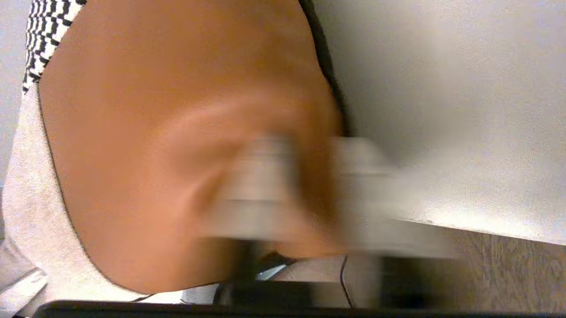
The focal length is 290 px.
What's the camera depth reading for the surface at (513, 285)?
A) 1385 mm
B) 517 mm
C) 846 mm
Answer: B
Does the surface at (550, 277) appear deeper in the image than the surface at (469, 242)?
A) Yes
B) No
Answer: B
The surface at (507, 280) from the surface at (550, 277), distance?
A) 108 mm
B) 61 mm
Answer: B
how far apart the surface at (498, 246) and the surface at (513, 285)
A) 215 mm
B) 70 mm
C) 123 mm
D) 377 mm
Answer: B
